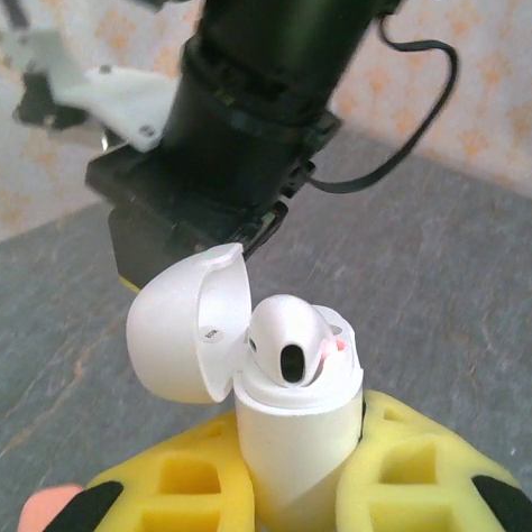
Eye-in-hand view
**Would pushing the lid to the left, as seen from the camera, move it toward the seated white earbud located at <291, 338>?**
no

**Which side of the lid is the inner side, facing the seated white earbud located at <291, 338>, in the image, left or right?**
right

